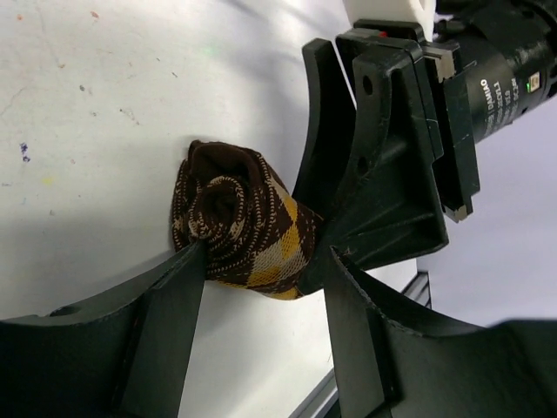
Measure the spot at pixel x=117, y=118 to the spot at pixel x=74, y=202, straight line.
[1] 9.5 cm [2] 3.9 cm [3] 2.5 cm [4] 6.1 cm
2
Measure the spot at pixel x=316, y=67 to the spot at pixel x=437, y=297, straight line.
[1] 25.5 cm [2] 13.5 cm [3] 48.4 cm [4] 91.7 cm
3
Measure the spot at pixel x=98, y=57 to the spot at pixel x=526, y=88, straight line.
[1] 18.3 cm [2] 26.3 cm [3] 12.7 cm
1
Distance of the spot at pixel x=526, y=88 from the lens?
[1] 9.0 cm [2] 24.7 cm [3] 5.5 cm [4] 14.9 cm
4
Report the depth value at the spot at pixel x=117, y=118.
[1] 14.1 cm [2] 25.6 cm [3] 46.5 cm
1
